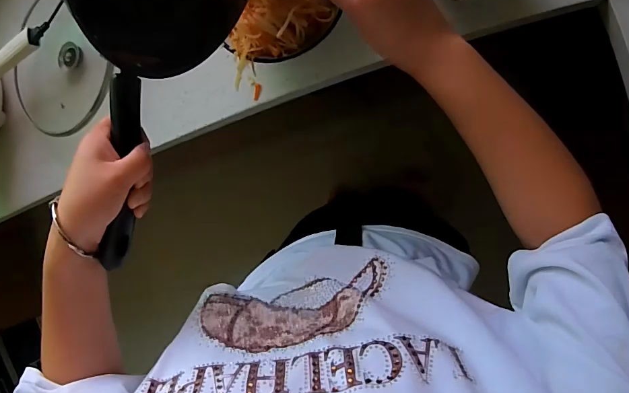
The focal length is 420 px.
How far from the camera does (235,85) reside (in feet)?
1.808

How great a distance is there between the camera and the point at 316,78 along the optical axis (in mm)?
529

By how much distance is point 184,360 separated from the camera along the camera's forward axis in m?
0.283

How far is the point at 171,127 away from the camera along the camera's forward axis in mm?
582

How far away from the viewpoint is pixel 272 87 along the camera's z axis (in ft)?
1.782

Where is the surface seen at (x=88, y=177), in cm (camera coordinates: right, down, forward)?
(-16.5, -1.4, 27.4)

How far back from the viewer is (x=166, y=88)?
575mm

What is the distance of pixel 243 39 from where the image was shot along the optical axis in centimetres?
47.1

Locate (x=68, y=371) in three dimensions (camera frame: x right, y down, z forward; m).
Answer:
(-0.215, 0.161, 0.302)

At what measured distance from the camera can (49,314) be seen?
29.5 cm

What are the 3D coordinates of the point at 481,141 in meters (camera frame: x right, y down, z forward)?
(0.128, -0.041, 0.297)

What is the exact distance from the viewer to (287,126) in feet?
4.434
